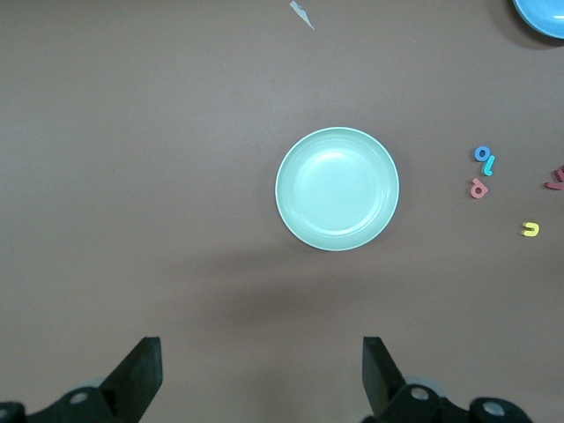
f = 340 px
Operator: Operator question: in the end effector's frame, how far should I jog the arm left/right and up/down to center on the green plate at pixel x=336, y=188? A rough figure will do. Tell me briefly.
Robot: Move 94 millimeters right and 72 millimeters up.
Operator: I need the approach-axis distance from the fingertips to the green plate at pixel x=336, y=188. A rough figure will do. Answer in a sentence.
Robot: Measured along the approach axis, the fingertips are short of the green plate at pixel x=336, y=188 by 405 millimeters.
